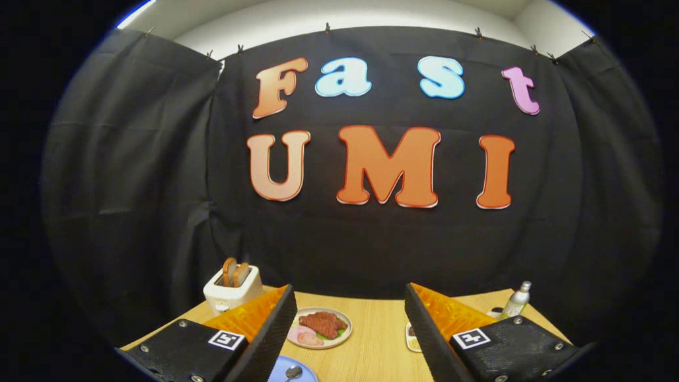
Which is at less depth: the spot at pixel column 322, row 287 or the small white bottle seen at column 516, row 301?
small white bottle seen at column 516, row 301
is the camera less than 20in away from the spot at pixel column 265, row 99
No
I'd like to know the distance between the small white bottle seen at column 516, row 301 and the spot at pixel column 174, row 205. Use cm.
126.7
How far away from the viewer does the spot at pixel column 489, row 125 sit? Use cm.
61.0
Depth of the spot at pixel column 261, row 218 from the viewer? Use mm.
857
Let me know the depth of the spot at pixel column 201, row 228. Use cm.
84.6
